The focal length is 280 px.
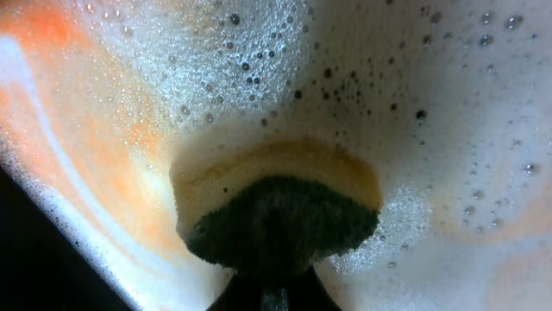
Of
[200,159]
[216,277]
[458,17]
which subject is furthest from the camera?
[216,277]

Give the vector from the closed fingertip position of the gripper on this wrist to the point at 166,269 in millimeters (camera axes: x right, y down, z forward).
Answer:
(-43, 11, 17)

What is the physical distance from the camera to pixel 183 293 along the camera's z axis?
119mm

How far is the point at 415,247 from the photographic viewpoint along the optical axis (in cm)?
9.0

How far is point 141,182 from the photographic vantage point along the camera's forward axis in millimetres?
90

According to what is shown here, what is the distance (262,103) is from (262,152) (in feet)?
0.044

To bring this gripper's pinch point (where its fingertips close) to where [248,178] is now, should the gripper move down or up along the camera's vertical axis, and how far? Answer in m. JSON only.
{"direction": "up", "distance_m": 0.028}

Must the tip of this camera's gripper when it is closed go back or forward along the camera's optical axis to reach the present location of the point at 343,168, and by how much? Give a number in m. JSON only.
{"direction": "back", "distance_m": 0.019}

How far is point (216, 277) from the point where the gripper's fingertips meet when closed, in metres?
0.031

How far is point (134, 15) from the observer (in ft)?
0.220

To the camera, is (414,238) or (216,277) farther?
(216,277)

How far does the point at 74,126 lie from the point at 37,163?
2.6 centimetres

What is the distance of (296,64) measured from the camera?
0.068m

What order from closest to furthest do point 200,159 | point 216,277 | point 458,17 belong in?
point 458,17, point 200,159, point 216,277

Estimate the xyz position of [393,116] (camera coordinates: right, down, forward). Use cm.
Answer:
(3.1, -1.0, 7.2)

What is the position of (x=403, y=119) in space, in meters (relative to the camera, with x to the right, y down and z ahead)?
(0.034, -0.009, 0.072)

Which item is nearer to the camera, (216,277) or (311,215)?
(311,215)

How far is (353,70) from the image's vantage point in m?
0.067

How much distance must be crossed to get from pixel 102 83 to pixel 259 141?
0.147 feet

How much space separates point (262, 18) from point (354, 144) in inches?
1.51

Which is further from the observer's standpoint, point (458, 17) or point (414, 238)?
point (414, 238)

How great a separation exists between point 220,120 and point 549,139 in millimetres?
84

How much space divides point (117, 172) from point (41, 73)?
34 millimetres

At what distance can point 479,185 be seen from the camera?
3.02 inches

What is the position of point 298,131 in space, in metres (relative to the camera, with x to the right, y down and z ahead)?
(0.007, -0.006, 0.075)

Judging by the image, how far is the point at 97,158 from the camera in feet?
0.283

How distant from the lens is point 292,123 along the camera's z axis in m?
0.074
